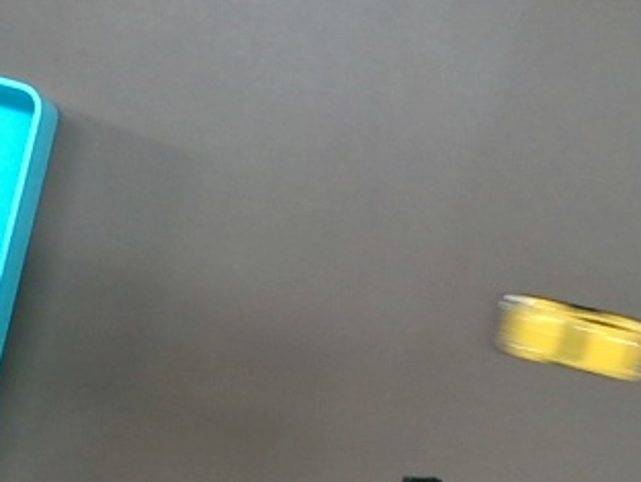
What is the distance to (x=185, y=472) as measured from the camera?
62.1 centimetres

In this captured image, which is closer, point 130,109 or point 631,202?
point 130,109

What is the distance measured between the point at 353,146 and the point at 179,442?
264 millimetres

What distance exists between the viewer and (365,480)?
64.0 cm

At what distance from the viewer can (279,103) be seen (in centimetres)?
58.8

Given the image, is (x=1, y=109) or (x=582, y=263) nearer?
(x=1, y=109)

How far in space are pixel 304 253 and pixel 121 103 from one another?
0.177 metres

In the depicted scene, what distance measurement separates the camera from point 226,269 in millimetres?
602

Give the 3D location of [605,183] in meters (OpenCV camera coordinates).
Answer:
(0.213, -0.044, 0.628)

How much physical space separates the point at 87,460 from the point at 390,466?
0.775 ft

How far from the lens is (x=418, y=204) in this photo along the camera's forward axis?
2.010 ft

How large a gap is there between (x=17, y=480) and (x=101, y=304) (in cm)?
15.6

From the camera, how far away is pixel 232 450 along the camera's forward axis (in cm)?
62.3

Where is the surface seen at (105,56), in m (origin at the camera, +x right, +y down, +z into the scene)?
(-0.159, -0.137, 0.567)

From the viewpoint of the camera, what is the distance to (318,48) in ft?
1.922

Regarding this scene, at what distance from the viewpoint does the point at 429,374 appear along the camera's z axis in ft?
2.078

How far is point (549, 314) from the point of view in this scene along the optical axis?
2.089 ft

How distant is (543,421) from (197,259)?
11.69 inches

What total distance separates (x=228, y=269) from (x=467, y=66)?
0.235 metres

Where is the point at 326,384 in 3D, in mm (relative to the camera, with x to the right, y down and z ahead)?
(3, 110, 625)
